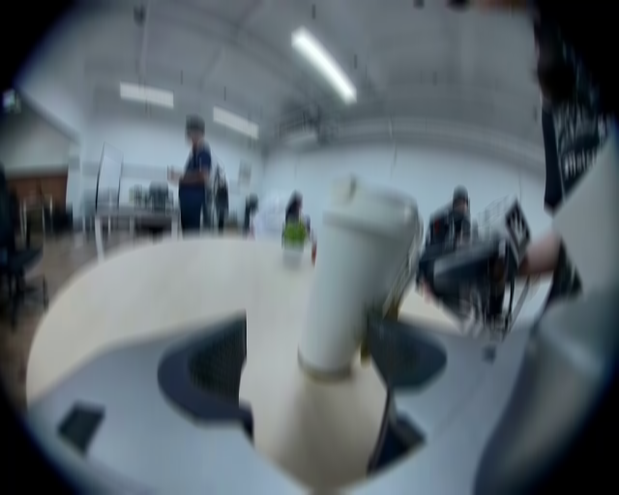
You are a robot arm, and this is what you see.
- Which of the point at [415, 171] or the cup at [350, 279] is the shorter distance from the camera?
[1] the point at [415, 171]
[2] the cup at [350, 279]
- 2
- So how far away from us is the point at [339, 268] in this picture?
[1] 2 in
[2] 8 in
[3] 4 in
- 3
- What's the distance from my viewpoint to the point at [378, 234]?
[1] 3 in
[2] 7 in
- 1
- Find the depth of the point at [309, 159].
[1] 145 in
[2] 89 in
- 1
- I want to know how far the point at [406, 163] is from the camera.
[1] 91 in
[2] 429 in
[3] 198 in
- 1
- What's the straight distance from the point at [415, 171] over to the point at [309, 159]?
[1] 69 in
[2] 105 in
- 2
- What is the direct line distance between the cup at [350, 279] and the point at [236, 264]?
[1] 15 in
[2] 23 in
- 1
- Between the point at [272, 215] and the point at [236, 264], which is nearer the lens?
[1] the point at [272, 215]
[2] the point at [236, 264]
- 2
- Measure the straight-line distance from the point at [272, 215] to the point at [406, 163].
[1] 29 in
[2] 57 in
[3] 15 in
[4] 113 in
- 4
